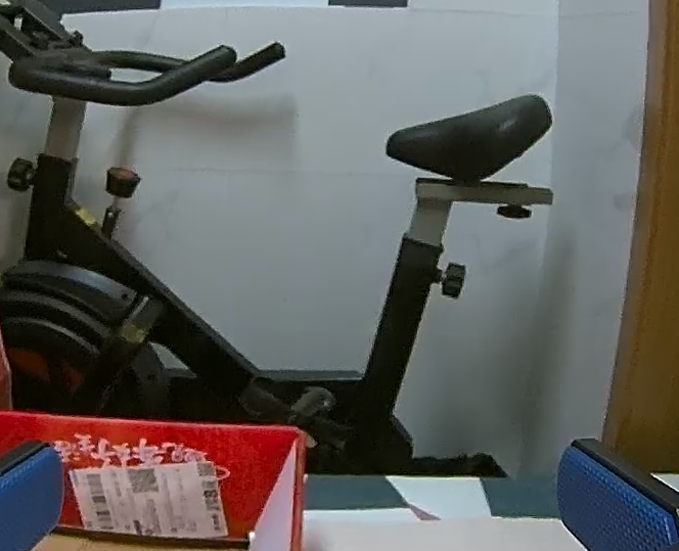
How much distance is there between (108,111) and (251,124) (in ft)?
0.924

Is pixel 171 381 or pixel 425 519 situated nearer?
pixel 425 519

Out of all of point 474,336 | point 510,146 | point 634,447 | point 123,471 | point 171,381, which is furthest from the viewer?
point 474,336

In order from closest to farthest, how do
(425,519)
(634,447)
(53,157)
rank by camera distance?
(425,519) → (634,447) → (53,157)

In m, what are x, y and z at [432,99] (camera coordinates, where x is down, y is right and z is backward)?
(-0.316, 0.168, -1.350)

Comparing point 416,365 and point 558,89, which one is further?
point 416,365

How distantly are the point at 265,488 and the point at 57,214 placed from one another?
2.340 ft

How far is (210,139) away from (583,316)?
74.3 cm

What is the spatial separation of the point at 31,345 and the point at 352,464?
572 millimetres

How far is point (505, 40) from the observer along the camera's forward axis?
1.306m

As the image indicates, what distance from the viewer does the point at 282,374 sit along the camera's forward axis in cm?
124.0

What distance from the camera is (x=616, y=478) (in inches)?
4.39

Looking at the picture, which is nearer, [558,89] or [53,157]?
[53,157]

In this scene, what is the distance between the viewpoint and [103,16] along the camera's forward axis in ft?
4.463

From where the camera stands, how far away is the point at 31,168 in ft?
3.776

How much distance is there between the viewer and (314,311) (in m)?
1.467

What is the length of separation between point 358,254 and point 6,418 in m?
0.898

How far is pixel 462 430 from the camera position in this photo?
153.4 cm

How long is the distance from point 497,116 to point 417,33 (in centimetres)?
38.1

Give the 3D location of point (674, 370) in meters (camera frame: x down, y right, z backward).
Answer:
(0.109, 0.384, -0.814)

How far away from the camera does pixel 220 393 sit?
1.224 m

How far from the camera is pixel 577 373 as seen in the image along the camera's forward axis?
1110mm

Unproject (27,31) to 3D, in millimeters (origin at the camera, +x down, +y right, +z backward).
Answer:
(-391, -497, -1107)
